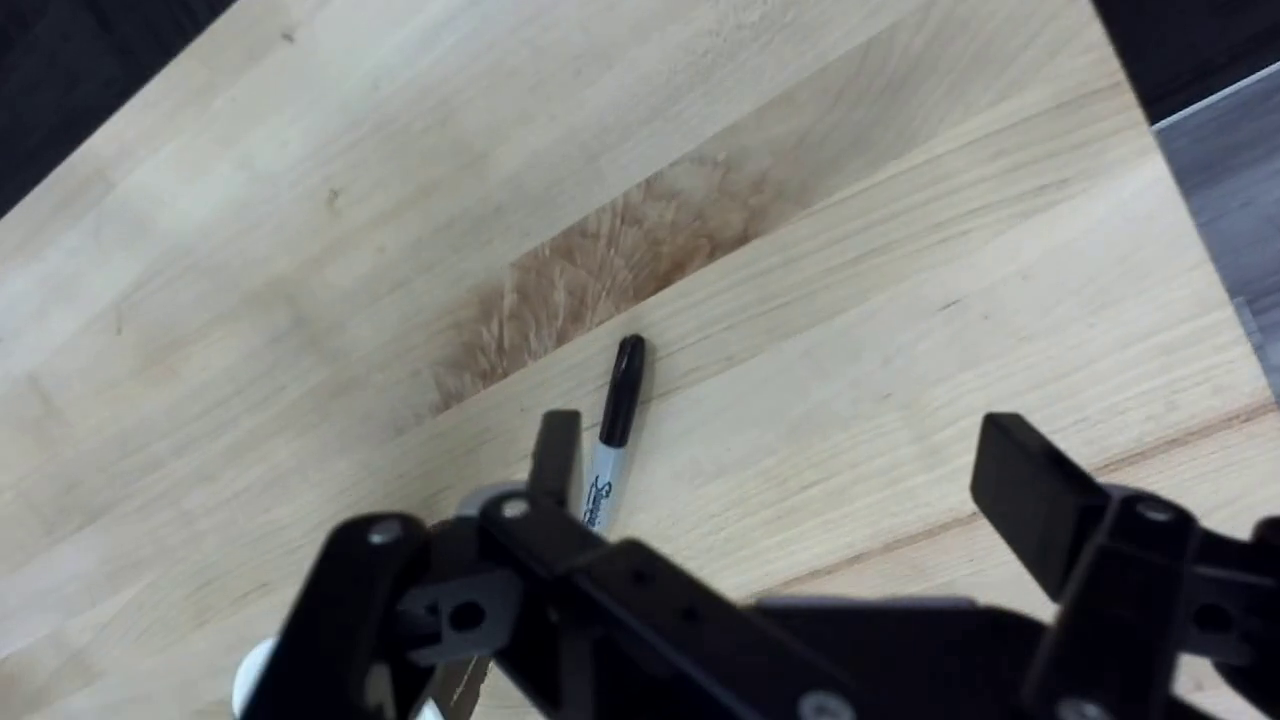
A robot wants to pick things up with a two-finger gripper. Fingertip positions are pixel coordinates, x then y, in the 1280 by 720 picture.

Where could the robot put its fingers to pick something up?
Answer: [[580, 416], [655, 438]]

